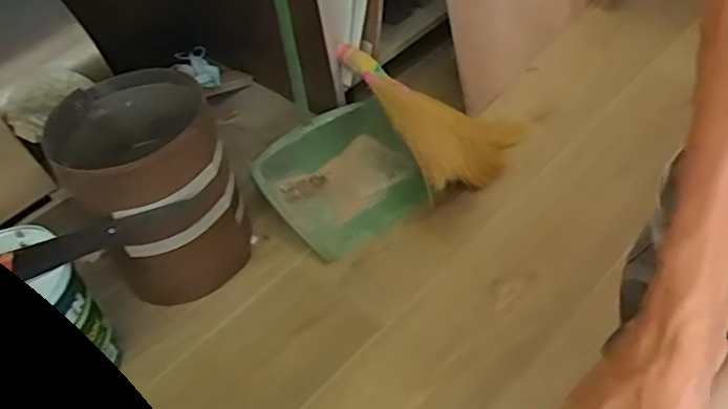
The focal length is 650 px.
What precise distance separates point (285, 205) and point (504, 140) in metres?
0.429

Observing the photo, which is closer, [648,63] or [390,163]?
[390,163]

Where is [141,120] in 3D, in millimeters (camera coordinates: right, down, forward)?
(-359, -136, 1050)

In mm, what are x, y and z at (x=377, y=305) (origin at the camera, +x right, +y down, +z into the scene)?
(21, 159, 1023)

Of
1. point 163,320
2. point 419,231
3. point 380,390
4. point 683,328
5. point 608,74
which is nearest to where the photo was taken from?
point 683,328

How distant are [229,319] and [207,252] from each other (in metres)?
0.110

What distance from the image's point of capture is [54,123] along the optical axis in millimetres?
945

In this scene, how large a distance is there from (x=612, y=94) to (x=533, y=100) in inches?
6.26

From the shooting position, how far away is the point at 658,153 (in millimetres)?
1169

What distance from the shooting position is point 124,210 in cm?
89.1

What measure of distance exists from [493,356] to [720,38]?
702 millimetres

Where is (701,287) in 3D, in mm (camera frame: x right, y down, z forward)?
(158, 39, 306)

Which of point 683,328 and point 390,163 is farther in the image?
point 390,163

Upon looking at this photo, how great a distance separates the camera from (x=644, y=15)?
1.488 m

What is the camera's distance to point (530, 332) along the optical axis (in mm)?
948

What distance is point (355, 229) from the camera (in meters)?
1.129

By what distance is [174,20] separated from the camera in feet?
4.067

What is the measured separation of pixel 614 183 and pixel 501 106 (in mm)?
289

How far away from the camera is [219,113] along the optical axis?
4.418ft

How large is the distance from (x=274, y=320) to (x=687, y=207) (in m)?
0.788

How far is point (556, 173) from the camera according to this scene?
118.5cm

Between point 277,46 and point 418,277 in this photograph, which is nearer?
point 418,277

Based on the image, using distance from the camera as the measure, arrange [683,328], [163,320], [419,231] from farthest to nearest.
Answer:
[419,231], [163,320], [683,328]
